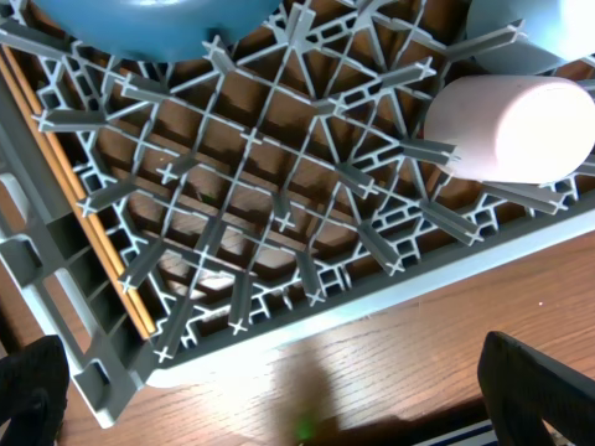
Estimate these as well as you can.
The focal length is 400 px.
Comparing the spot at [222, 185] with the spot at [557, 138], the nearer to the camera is the spot at [557, 138].
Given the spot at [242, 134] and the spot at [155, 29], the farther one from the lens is the spot at [242, 134].
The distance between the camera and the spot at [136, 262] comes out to 10.5 inches.
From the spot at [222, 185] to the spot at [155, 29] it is 5.1 inches.
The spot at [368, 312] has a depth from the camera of 13.2 inches.
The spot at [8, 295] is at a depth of 13.0 inches.
